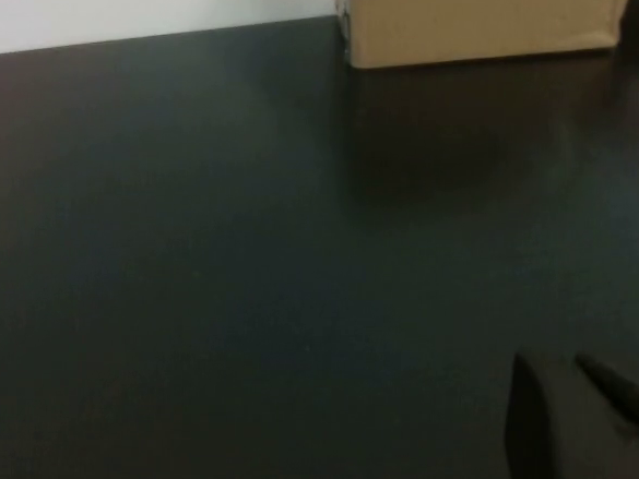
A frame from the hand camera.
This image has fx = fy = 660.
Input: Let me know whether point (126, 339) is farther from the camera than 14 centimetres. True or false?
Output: True.
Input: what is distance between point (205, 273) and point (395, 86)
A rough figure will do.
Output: 22 centimetres.
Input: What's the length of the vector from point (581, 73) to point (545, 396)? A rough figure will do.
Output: 44 centimetres.
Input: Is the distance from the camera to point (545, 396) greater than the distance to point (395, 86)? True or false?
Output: False.
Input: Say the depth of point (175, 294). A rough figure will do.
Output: 33 centimetres.
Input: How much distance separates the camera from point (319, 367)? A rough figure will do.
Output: 29 centimetres.
